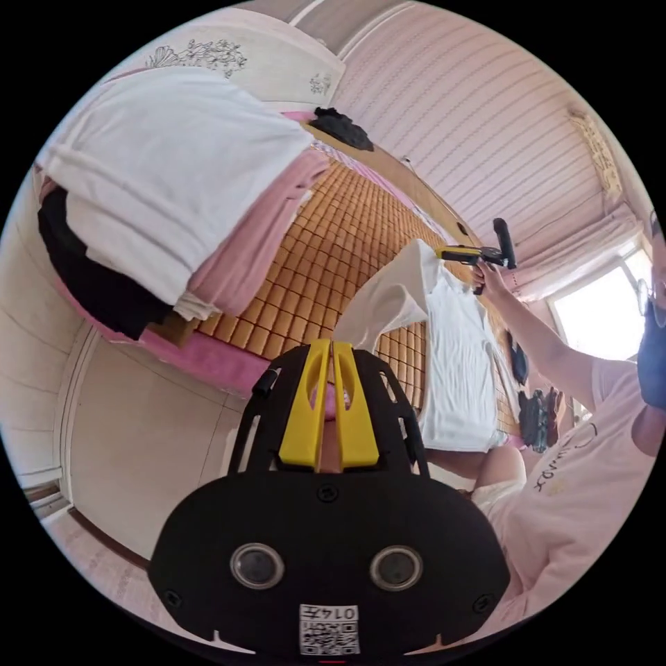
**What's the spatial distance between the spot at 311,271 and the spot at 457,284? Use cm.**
59.5 centimetres

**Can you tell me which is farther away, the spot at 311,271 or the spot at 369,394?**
the spot at 311,271

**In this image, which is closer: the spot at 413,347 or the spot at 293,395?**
the spot at 293,395

